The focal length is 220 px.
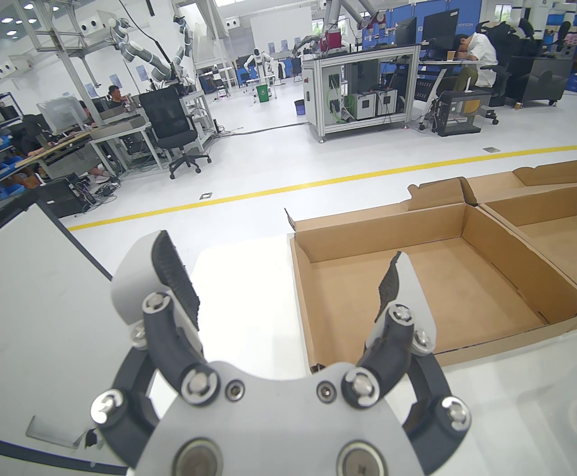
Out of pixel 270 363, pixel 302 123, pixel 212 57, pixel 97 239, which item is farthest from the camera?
pixel 212 57

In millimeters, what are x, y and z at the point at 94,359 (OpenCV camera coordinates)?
(-404, 255, 436)

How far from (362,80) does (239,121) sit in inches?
97.28

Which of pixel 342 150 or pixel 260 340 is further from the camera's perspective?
pixel 342 150

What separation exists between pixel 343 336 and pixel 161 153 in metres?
3.974

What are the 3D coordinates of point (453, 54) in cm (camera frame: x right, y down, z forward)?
(189.9, -206.7, 215.1)

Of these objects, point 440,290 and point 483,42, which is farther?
point 483,42

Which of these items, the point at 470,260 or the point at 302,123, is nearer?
the point at 470,260

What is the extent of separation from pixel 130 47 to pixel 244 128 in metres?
1.988

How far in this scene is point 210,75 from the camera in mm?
5613

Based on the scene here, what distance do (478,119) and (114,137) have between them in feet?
15.575

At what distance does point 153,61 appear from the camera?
2556 mm

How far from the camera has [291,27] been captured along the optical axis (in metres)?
4.622

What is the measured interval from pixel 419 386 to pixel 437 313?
27.6 centimetres

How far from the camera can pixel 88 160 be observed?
305.2 centimetres

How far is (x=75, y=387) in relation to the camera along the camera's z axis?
379 millimetres

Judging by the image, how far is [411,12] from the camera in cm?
248.6

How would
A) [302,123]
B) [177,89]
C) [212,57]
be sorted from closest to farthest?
[177,89], [302,123], [212,57]

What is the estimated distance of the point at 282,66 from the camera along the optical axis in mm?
5382

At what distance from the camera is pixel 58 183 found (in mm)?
2376

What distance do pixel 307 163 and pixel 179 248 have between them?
5.337ft

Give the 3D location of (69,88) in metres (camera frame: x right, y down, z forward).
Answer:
(-3.508, -2.527, 3.208)

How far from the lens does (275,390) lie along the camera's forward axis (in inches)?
2.29
